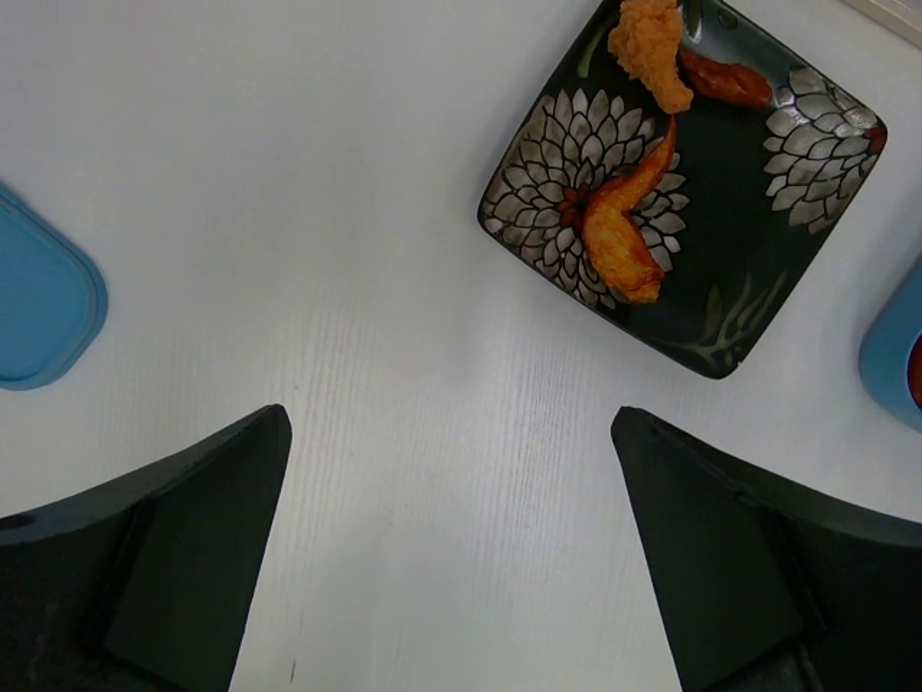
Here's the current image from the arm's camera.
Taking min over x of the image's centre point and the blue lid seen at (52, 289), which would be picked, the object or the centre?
The object
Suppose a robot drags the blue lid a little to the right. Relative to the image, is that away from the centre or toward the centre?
Toward the centre
